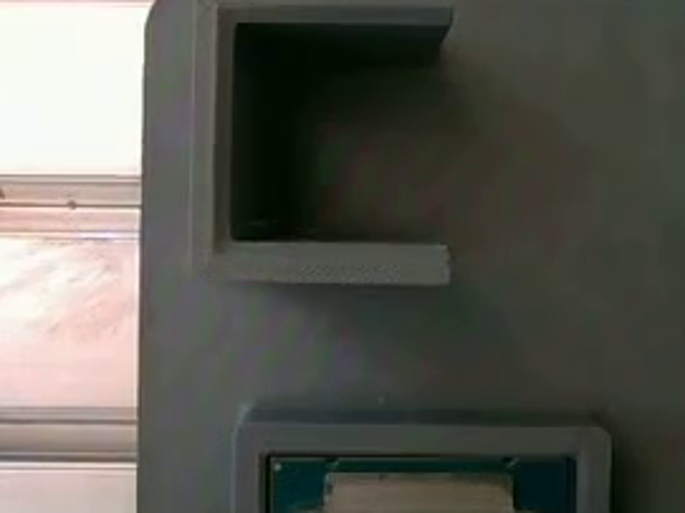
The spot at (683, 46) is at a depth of 16.5 cm.
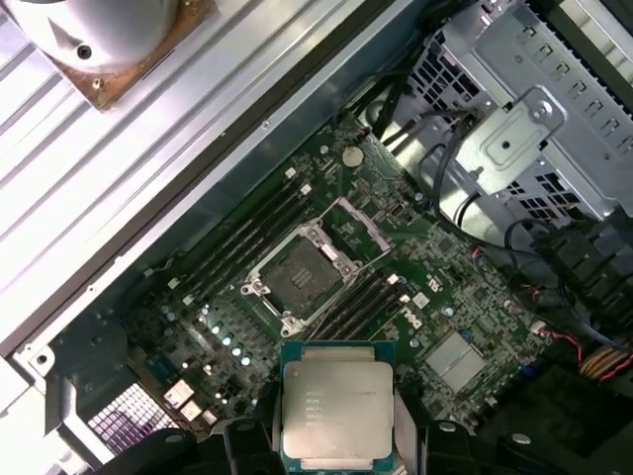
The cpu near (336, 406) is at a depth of 15.1 cm.
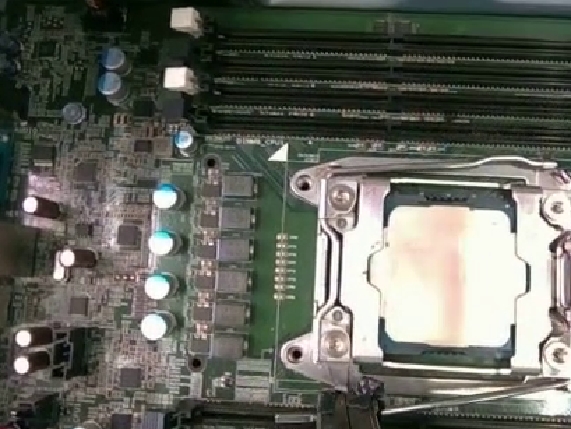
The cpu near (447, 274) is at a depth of 17.3 cm.
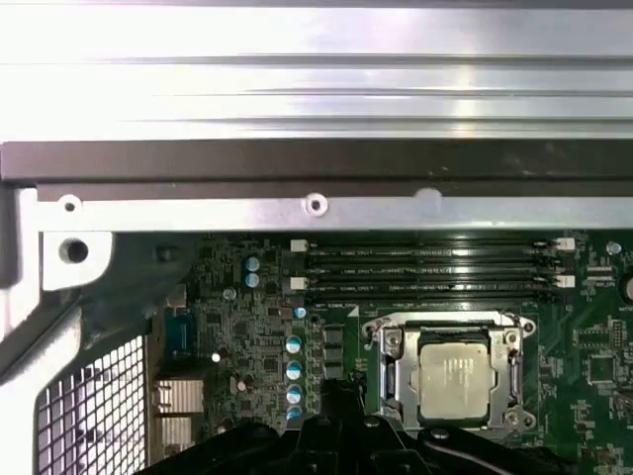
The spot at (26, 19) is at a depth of 24.4 cm.
